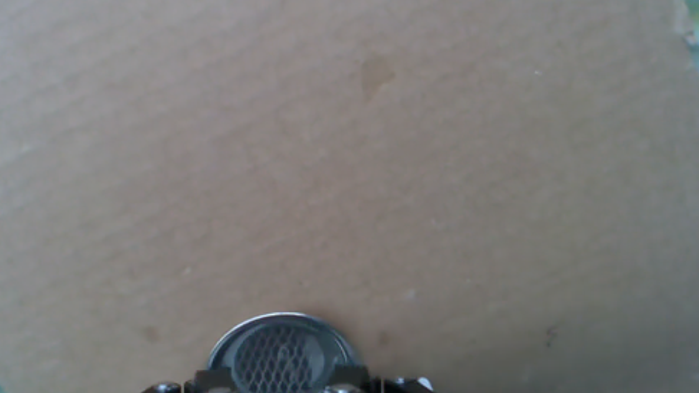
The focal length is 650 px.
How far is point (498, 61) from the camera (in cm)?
22.3
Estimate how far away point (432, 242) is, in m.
0.250
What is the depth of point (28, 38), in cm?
20.8
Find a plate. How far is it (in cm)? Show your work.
Pixel: (281, 351)
Edge pixels: (210, 357), (354, 353)
Apparent size = sqrt((354 - 210)^2 + (357 - 353)^2) = 144 px
Real size: about 5.7 cm
Depth = focal length * real size / apparent size = 650 * 5.7 / 144 = 25.7 cm
